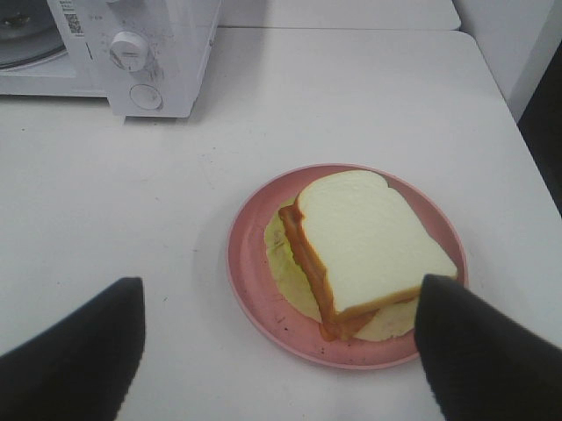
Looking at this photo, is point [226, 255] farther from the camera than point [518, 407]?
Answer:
Yes
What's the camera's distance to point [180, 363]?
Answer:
Roughly 35.2 cm
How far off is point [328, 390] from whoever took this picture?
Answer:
Roughly 33.7 cm
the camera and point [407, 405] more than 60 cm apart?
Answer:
No
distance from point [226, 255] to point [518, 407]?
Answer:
Roughly 32.0 cm
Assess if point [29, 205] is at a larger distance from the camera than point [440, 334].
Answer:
Yes
